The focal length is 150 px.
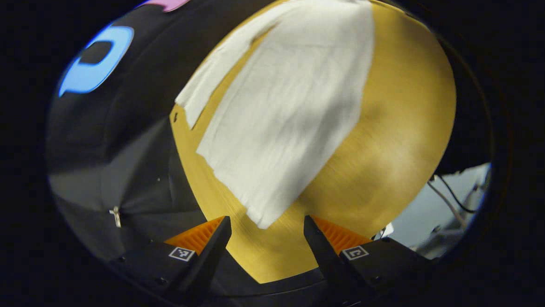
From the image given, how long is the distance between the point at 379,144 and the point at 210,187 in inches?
11.26

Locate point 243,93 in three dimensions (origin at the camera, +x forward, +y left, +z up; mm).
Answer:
(257, 53, 129)

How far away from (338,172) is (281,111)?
120mm

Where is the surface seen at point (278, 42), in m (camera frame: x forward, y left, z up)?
(0.232, -0.015, 0.264)

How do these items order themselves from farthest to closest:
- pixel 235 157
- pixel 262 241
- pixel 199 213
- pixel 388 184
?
pixel 199 213
pixel 235 157
pixel 262 241
pixel 388 184

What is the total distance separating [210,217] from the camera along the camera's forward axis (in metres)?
0.260

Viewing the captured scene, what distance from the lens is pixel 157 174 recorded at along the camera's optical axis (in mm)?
501

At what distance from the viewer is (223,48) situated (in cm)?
34.8

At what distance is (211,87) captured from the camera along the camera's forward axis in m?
0.337

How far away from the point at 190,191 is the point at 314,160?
626 mm

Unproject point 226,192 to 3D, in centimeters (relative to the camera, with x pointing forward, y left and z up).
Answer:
(24.1, 8.0, -7.7)

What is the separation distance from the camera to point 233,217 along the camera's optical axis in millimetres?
223

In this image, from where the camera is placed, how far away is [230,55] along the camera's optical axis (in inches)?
12.58

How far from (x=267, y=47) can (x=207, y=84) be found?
0.677 feet

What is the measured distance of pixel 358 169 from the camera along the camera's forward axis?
0.452ft

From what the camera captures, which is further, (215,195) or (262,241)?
(215,195)

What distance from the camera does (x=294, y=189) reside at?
6.86 inches

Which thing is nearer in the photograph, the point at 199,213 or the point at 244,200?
the point at 244,200

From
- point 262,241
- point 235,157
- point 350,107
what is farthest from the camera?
point 235,157

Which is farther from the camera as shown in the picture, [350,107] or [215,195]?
[215,195]

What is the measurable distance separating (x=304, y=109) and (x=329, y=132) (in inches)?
1.93

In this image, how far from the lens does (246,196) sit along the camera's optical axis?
8.42 inches

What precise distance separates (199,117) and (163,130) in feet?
1.119
